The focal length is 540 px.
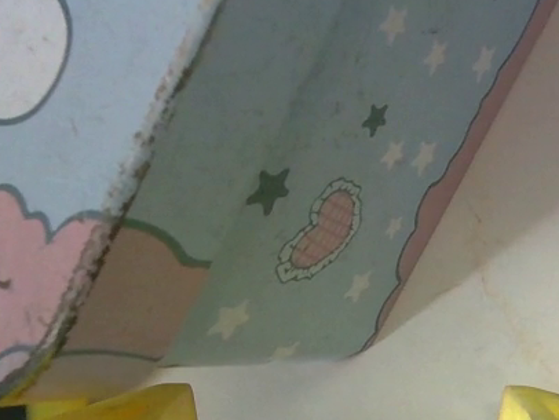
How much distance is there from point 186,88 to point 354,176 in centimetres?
3.4

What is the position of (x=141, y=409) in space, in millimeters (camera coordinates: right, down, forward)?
(-20, 30, 83)

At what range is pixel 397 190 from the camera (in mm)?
90

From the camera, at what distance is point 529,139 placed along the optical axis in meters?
0.102

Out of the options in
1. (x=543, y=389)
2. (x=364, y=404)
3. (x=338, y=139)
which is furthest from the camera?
(x=364, y=404)

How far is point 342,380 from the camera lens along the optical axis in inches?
4.57

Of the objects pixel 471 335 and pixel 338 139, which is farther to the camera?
pixel 471 335

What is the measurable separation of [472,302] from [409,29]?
56 millimetres

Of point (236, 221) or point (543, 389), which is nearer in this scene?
point (236, 221)

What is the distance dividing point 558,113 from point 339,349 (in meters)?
0.063

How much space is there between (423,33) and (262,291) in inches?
1.65

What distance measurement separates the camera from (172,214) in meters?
0.055

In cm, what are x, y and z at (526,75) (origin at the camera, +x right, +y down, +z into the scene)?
(5.0, -2.7, 10.5)

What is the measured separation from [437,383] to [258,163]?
2.63 inches

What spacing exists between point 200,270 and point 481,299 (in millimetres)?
63

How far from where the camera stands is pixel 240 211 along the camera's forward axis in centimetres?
6.3

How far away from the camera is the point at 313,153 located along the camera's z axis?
0.223 feet

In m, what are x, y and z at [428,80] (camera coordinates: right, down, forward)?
(0.023, -0.020, 0.080)

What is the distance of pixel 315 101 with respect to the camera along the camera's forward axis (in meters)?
0.064

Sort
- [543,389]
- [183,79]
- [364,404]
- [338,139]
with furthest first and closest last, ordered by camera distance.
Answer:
[364,404] > [543,389] > [338,139] > [183,79]

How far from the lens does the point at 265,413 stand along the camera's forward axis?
0.127 metres

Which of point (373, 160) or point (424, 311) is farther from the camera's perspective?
point (424, 311)

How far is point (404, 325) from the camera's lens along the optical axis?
0.361 ft
